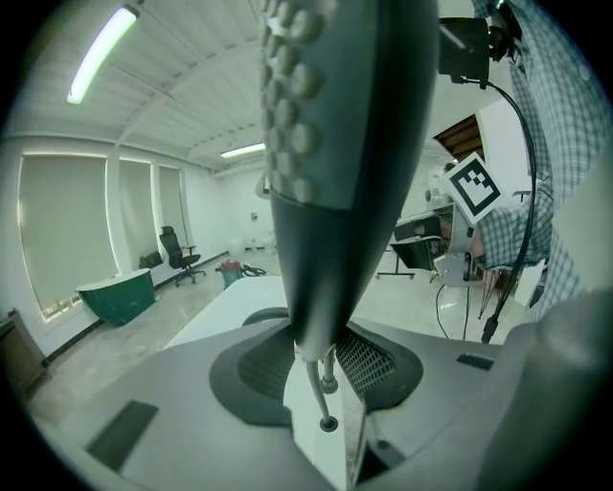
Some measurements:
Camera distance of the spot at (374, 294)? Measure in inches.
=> 67.9 in.
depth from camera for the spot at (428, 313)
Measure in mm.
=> 1196 mm.
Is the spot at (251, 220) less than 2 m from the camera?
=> Nope.
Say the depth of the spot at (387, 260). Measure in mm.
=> 2767 mm.
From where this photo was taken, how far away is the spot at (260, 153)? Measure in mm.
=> 3559 mm.
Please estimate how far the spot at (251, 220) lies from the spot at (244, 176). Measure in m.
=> 1.378 m.
